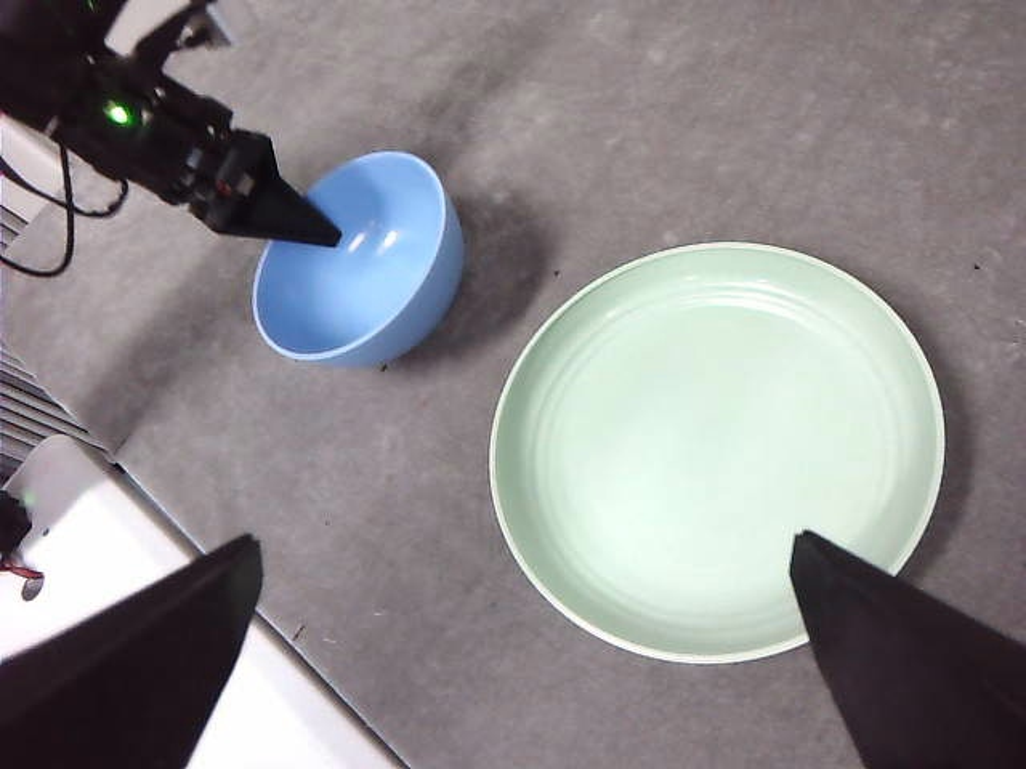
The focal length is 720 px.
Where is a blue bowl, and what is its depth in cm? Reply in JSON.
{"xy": [361, 265], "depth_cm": 46.2}
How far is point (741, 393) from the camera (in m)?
0.343
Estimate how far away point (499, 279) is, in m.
0.437
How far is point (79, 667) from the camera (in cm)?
8.1
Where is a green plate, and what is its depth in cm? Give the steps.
Position in the image: (717, 450)
Edge pixels: (534, 586), (895, 312)
Size in pixels = √((895 − 534)² + (586 − 312)²) = 453 px
Physical size ≈ 19.5 cm
Depth = focal length × physical size / size in pixels = 720 × 19.5 / 453 = 31.0 cm
